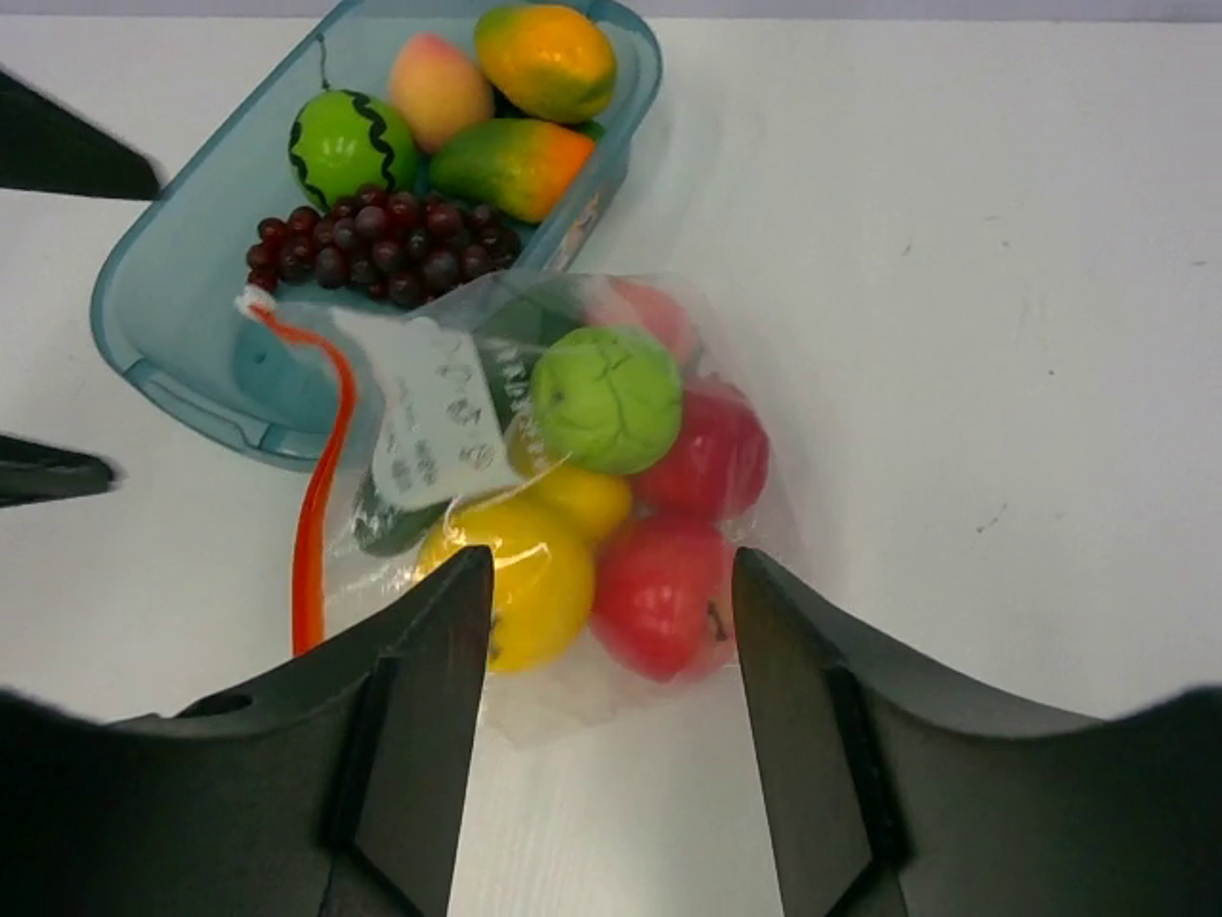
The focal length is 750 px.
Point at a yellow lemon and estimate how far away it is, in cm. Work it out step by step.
Position in the image: (541, 554)
Edge pixels: (462, 506), (568, 646)
Size in pixels = √((568 - 462)² + (646 - 506)²) = 176 px
Real size ≈ 7.5 cm
Depth = focal length × real size / size in pixels = 750 × 7.5 / 176 = 32.0 cm
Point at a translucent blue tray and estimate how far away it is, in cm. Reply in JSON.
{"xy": [172, 335], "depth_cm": 46.2}
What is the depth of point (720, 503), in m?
0.36
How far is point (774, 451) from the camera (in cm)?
43.3
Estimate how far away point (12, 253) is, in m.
0.57
